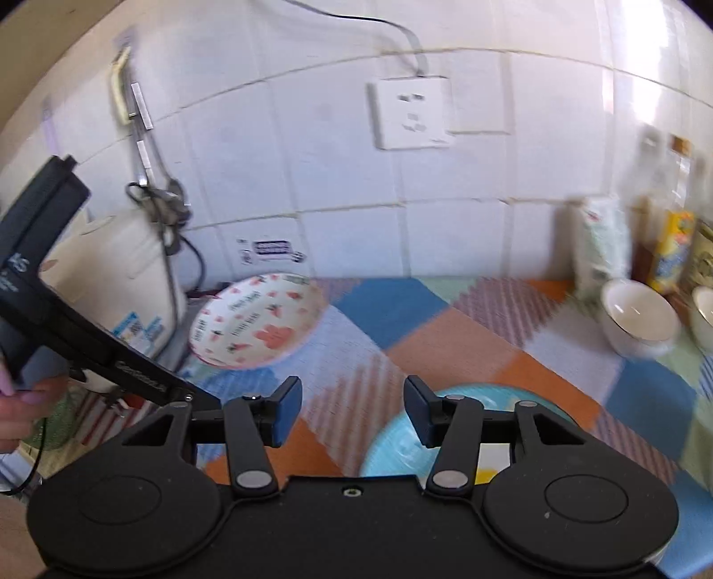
Question: In this picture, how far from the camera is pixel [592, 149]?
Options: 0.320 meters | 1.421 meters | 0.675 meters
Answer: 0.320 meters

Question: Can you tell how far the wall socket seen at [412, 114] is from the camera?
Options: 0.354 meters | 0.496 meters | 0.973 meters | 0.695 meters
Answer: 0.354 meters

Question: What's the distance to pixel [528, 147] from the camera position?
Options: 0.165 meters | 0.348 meters
Answer: 0.348 meters

